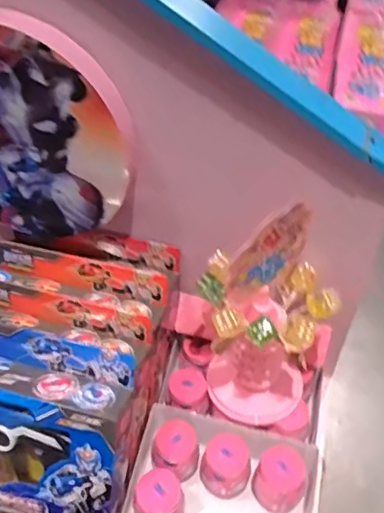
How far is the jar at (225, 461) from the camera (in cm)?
69.5
